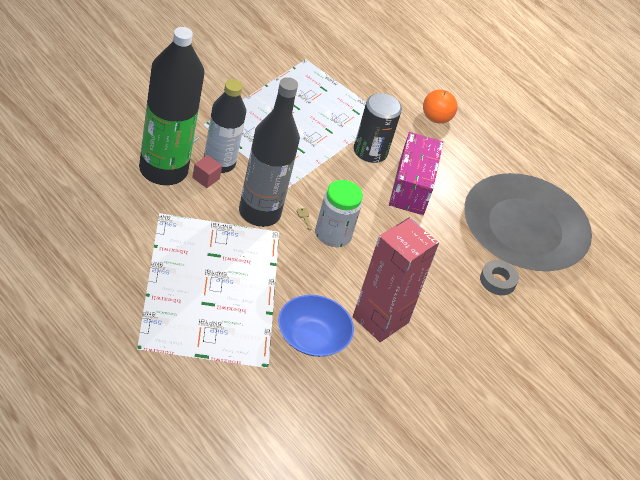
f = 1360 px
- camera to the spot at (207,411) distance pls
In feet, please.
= 6.8
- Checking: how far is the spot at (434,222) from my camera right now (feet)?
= 8.0
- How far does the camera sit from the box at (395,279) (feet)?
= 7.0
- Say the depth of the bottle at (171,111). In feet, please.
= 7.4
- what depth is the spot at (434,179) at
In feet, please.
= 7.9
